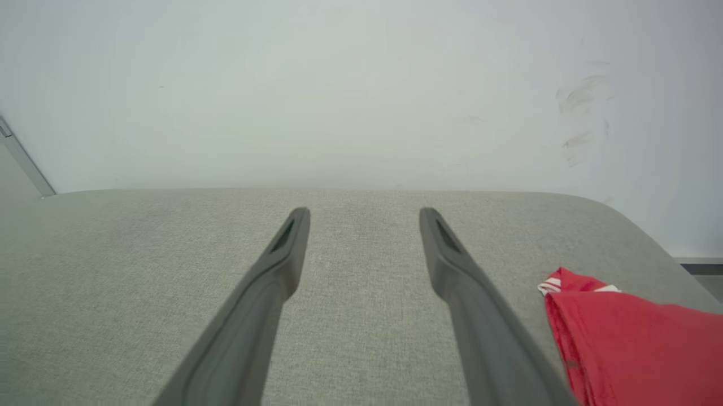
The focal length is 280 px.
Which one is more in the foreground, the spot at [252, 325] or the spot at [174, 57]? The spot at [252, 325]
Work out how far the spot at [335, 49] is from the camera's viewpoint. [cm] Don't use digits. Fifty-one centimetres
Pick the farther one: the spot at [367, 225] or the spot at [480, 40]. The spot at [480, 40]
What depth does the camera see the spot at [98, 292] at? [cm] Don't use digits. Twenty-nine centimetres
Camera distance of the spot at [623, 82]? [cm] Don't use digits. Forty-eight centimetres
